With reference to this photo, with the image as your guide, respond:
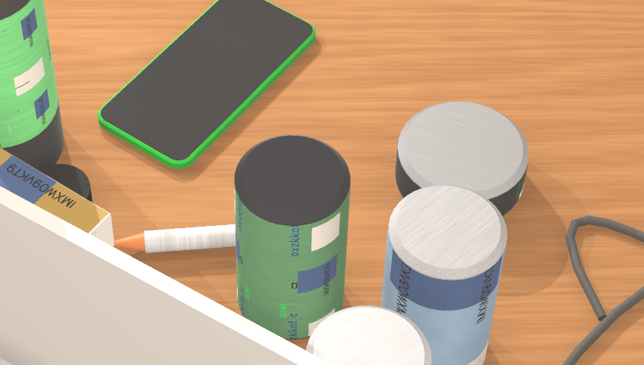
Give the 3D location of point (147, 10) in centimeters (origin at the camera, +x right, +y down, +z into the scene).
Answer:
(-12.5, -12.4, 117.6)

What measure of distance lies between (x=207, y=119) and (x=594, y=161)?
0.26m

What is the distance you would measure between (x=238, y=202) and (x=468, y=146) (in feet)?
0.65

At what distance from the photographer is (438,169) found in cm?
104.3

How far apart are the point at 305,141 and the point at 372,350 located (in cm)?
14.6

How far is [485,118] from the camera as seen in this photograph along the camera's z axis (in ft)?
3.52

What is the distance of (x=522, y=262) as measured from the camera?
1041mm

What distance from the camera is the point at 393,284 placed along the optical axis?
0.92 meters

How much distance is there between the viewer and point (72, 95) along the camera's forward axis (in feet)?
3.68

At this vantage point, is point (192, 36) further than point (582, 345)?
Yes

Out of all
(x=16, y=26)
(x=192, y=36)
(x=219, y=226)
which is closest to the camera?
(x=16, y=26)

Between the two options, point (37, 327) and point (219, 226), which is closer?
point (37, 327)

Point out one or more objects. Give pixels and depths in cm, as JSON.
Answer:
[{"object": "phone", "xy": [206, 79], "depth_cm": 112.3}, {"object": "marker", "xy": [180, 239], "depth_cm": 103.0}]

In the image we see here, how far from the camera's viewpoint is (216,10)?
116.6 cm

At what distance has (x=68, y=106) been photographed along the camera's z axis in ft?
3.66

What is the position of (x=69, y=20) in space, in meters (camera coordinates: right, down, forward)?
(-0.180, -0.116, 1.168)

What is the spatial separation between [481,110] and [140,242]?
0.24 metres

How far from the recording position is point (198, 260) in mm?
1036
